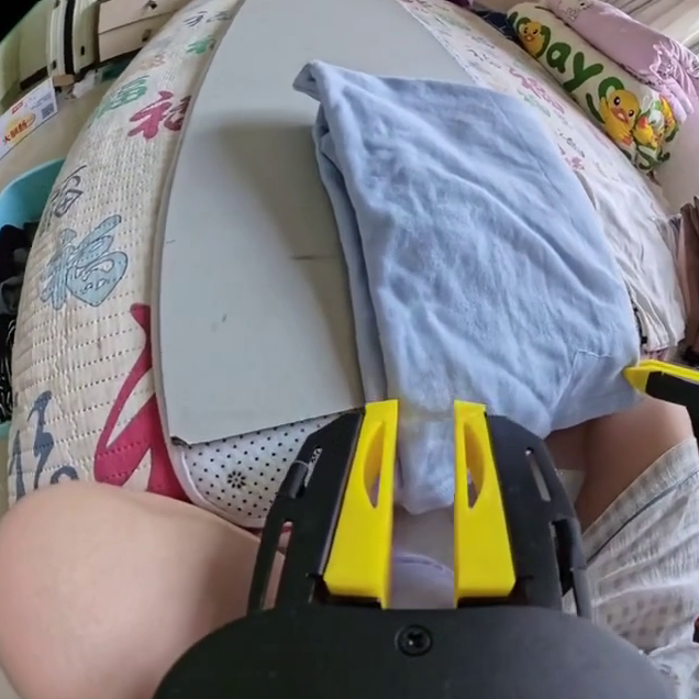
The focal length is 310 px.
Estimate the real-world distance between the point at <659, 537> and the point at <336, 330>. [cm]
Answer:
39.2
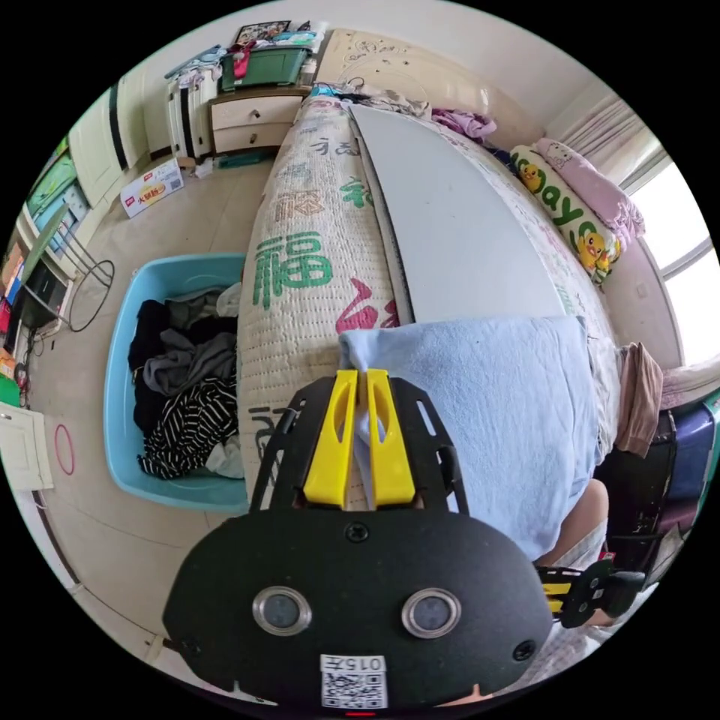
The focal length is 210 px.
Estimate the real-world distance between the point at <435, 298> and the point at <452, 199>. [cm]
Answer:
30.5
